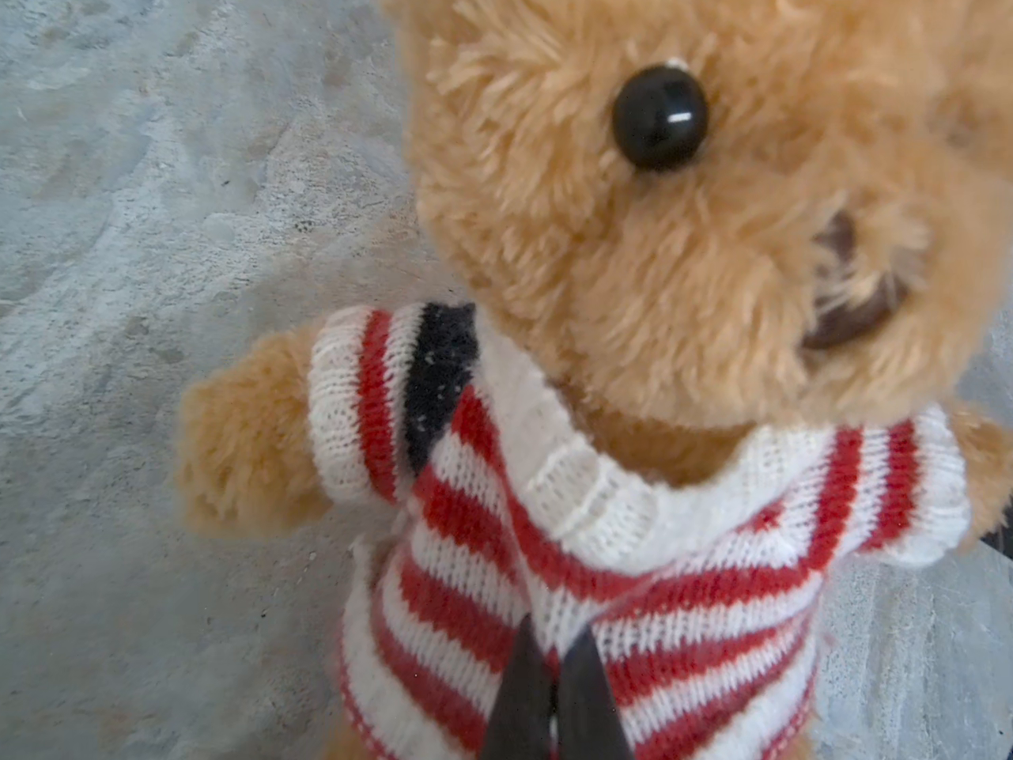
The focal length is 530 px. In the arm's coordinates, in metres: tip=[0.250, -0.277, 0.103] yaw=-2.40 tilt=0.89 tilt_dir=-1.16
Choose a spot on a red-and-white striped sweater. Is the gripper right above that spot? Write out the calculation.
Red-and-white striped sweater: pixel (691, 572)
Where the gripper would land: (439, 598)
Offset right in the image ≈ 0.021 m
Offset up in the image ≈ 0.010 m
Image right, in the arm's axes = (cos(yaw), sin(yaw)) = (cos(-2.40), sin(-2.40)) = (-0.737, -0.675)
Image up, in the arm's axes = (-sin(yaw), cos(yaw)) = (0.675, -0.737)
Move = offset right * image right + offset up * image up = 0.021 * (-0.737, -0.675) + 0.010 * (0.675, -0.737) = (-0.009, -0.022) m
Goal = tip + move = (0.250, -0.277) + (-0.009, -0.022) = (0.241, -0.299) m
Length of the move = sqrt((-0.009)^2 + (-0.022)^2) = 0.024 m
Lined up (within 0.02 m)? 0.024 >= 0.02, so no
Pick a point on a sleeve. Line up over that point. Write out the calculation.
Sleeve: pixel (391, 361)
Where the gripper would land: (439, 598)
Offset right in the image ≈ -0.031 m
Offset up in the image ≈ 0.049 m
Image right, in the arm's axes = (cos(yaw), sin(yaw)) = (cos(-2.40), sin(-2.40)) = (-0.737, -0.675)
Image up, in the arm's axes = (-sin(yaw), cos(yaw)) = (0.675, -0.737)
Move = offset right * image right + offset up * image up = -0.031 * (-0.737, -0.675) + 0.049 * (0.675, -0.737) = (0.056, -0.015) m
Goal = tip + move = (0.250, -0.277) + (0.056, -0.015) = (0.306, -0.292) m
Length of the move = sqrt(0.056^2 + (-0.015)^2) = 0.058 m
Lined up before moving (within 0.02 m)? 0.058 >= 0.02, so no
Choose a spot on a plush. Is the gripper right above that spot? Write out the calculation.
Plush: pixel (733, 39)
Where the gripper would land: (439, 598)
Offset right in the image ≈ 0.003 m
Offset up in the image ≈ 0.073 m
Image right, in the arm's axes = (cos(yaw), sin(yaw)) = (cos(-2.40), sin(-2.40)) = (-0.737, -0.675)
Image up, in the arm's axes = (-sin(yaw), cos(yaw)) = (0.675, -0.737)
Move = offset right * image right + offset up * image up = 0.003 * (-0.737, -0.675) + 0.073 * (0.675, -0.737) = (0.047, -0.056) m
Goal = tip + move = (0.250, -0.277) + (0.047, -0.056) = (0.297, -0.333) m
Length of the move = sqrt(0.047^2 + (-0.056)^2) = 0.073 m
Lined up (within 0.02 m)? 0.073 >= 0.02, so no
